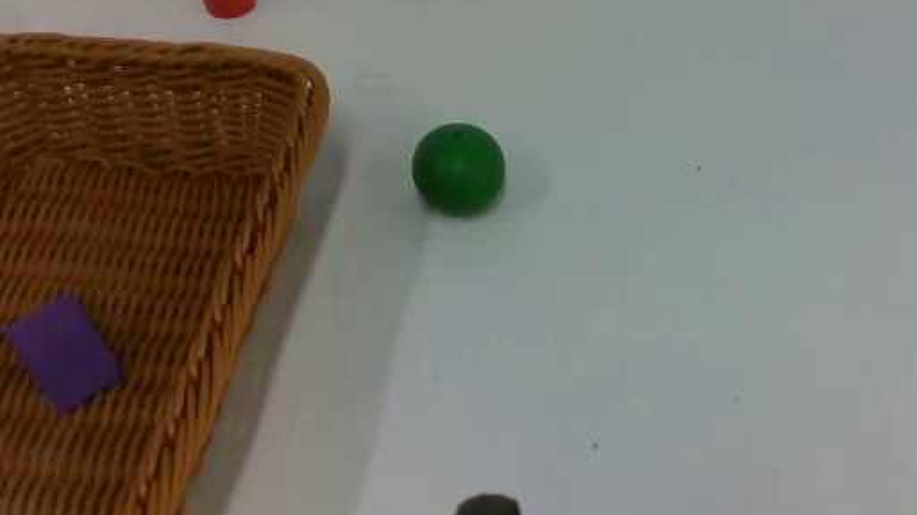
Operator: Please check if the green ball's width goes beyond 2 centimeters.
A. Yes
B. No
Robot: A
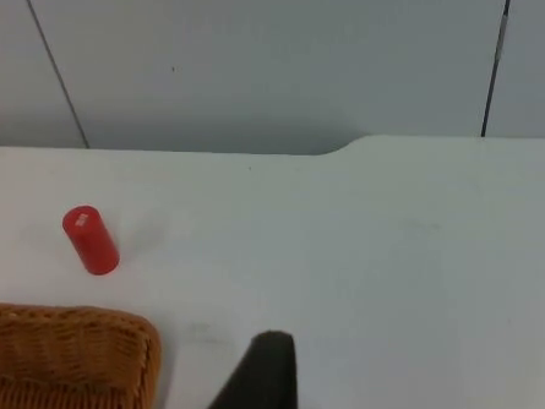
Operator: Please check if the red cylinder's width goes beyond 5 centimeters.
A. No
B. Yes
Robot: A
